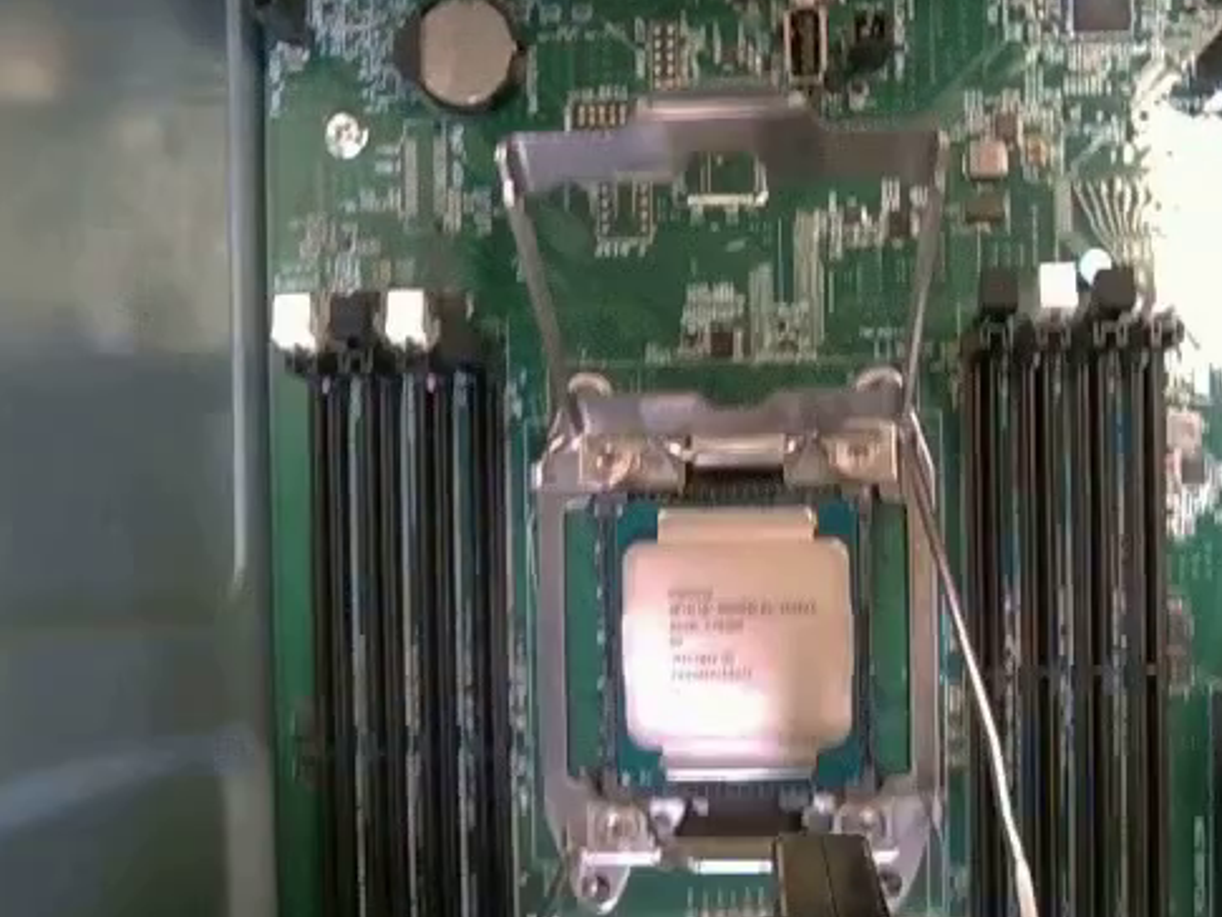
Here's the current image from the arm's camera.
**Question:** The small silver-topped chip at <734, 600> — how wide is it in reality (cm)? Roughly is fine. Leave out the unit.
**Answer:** 4

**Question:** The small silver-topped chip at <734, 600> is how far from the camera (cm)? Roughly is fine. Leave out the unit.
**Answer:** 18

